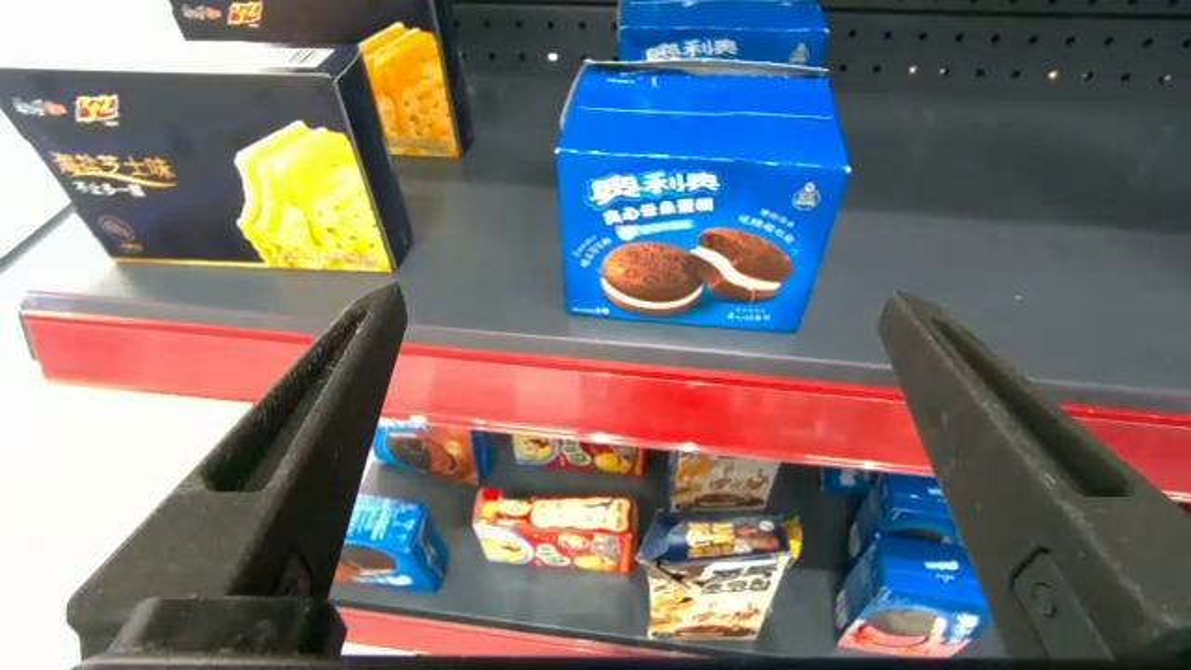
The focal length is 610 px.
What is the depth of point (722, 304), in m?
0.258
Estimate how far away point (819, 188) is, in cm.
21.3
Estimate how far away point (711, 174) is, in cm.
21.6
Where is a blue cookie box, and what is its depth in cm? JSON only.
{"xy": [704, 142], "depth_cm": 21.8}
